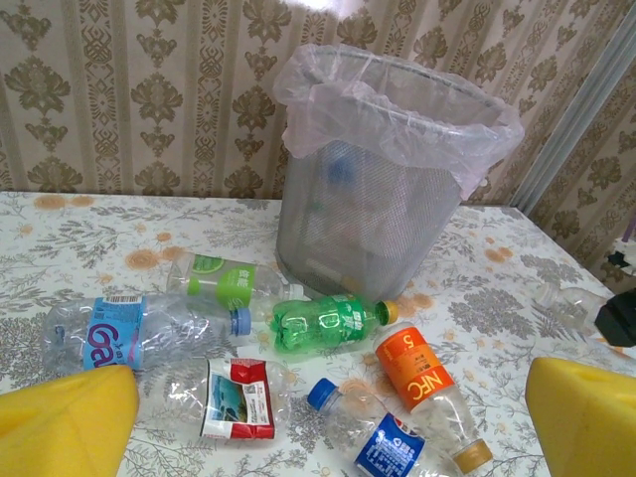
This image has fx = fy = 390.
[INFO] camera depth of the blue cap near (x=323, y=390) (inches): 15.0
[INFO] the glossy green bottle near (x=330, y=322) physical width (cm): 5.8
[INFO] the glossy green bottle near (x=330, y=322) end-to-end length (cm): 16.1
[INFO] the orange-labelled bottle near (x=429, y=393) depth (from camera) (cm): 39.8
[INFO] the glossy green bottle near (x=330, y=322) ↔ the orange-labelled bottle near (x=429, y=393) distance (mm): 128
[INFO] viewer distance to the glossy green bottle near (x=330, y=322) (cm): 44.3
